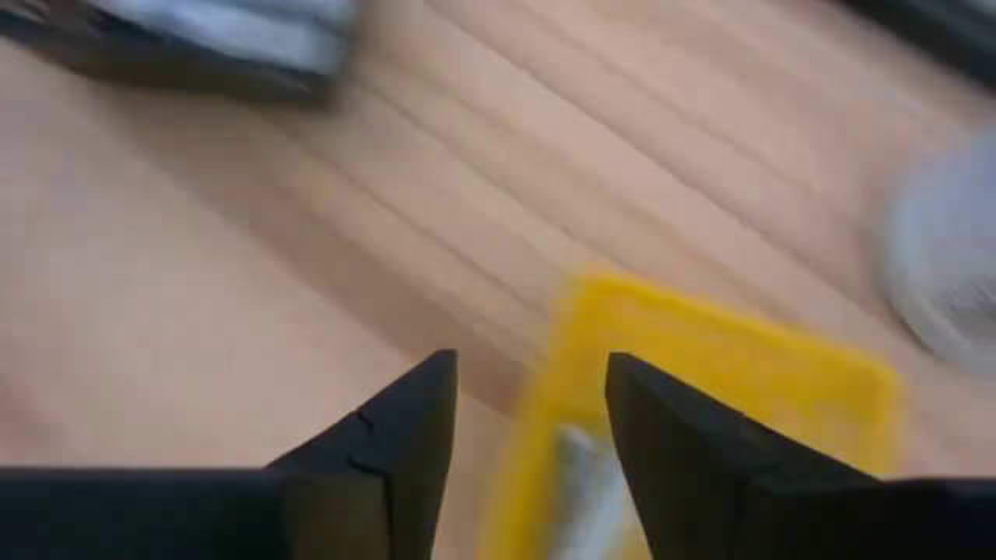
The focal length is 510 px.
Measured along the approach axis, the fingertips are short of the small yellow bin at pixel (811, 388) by 70 mm.
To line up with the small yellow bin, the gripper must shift right.
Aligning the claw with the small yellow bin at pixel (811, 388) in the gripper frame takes 110 mm to the right and 49 mm down.
